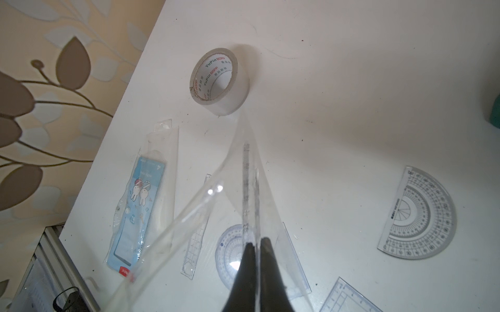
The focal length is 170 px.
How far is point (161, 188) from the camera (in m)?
0.349
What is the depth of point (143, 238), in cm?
34.2
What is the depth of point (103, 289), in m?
0.358
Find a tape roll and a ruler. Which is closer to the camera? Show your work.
Tape roll: at (219, 78), depth ≈ 34.7 cm
Ruler: at (344, 299), depth ≈ 20.6 cm
Compare the depths: 20.6 < 34.7
Answer: ruler
